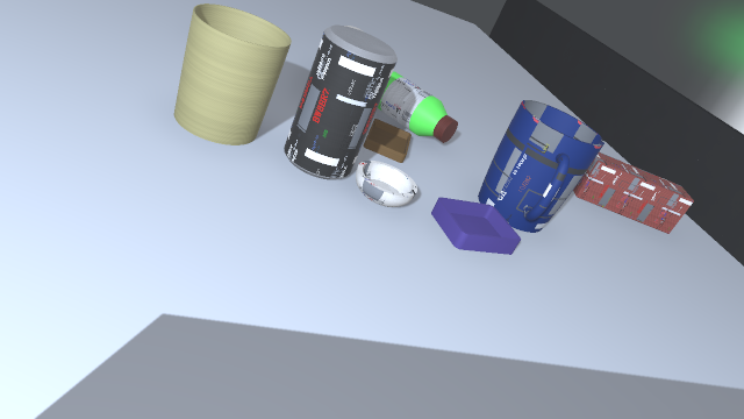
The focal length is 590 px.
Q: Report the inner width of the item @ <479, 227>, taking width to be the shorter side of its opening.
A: 52mm
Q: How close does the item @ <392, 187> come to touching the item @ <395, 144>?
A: 59mm
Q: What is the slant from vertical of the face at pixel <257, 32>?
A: 2°
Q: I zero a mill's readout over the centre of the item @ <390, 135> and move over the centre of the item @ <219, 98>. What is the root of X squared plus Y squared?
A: 195mm
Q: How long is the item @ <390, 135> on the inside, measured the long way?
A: 65mm
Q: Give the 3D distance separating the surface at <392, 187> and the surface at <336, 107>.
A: 106mm
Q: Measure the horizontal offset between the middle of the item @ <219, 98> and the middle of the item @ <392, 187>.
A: 164mm
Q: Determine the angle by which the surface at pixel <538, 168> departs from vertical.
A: 2°
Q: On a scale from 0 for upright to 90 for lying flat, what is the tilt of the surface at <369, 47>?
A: 89°
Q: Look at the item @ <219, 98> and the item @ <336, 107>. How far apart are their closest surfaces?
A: 23mm
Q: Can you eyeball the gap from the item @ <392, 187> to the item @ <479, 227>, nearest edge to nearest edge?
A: 22mm
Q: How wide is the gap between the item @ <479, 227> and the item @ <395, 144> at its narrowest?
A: 88mm
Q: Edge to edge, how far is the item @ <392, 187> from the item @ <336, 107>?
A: 5mm
